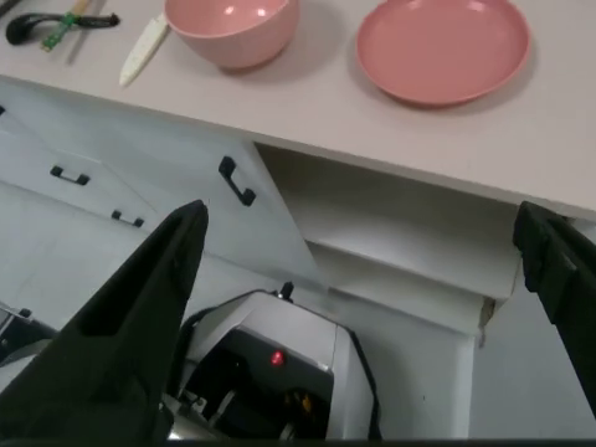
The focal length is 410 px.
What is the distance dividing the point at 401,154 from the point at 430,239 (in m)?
0.367

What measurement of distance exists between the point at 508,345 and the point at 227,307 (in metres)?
0.626

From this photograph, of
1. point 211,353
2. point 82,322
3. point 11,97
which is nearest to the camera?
point 82,322

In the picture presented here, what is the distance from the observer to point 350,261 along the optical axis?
996 millimetres

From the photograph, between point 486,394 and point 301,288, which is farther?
point 301,288

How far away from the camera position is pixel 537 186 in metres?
0.322

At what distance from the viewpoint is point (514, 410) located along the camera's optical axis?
1.639 feet

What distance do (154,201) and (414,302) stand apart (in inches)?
24.51

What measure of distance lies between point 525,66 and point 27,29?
25.01 inches

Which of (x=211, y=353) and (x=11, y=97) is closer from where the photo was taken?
(x=11, y=97)

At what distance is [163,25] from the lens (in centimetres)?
53.2

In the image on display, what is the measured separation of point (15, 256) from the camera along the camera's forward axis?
1.483 m

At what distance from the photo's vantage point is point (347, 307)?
109.9 cm

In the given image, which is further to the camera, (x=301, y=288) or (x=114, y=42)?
(x=301, y=288)

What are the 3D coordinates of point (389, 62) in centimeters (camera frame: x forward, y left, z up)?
(42.2, -9.7, 17.1)

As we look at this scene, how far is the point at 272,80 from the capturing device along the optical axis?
1.481ft

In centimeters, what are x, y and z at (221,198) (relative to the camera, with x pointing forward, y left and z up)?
(69.3, 12.8, 4.2)

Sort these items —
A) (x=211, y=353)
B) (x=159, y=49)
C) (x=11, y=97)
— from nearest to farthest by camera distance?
(x=159, y=49) → (x=11, y=97) → (x=211, y=353)

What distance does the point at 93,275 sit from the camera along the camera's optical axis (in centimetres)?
137.4

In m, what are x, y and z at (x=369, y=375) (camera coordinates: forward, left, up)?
(0.892, -0.159, -0.342)

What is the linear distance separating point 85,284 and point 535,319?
1.338 metres

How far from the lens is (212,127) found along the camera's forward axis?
0.451 metres

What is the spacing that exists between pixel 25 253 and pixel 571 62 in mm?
1660
